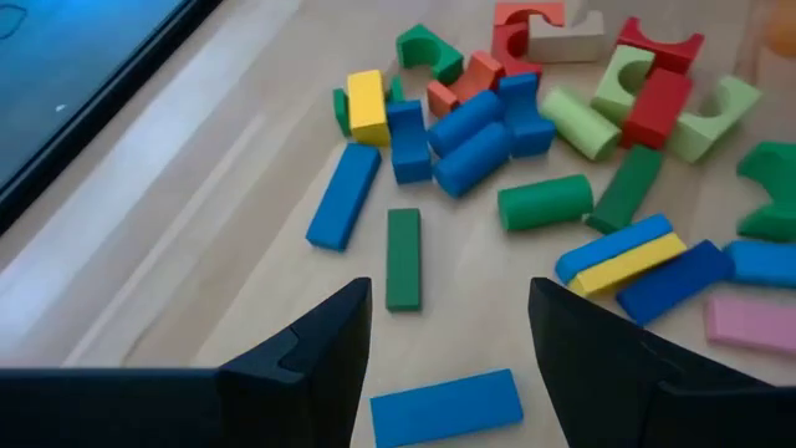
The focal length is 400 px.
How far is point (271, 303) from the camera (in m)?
0.30
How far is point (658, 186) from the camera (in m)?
0.30
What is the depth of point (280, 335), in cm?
7.1
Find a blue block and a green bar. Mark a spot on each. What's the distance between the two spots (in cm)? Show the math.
Blue block: pixel (468, 405), depth ≈ 24.4 cm
Green bar: pixel (402, 217), depth ≈ 30.3 cm
Offset in the image plane ≈ 12.3 cm
Depth offset = 30.3 - 24.4 = 5.9 cm
Total distance = √(offset in the image plane² + depth offset²) = √(12.3² + 5.9²) = 13.6 cm
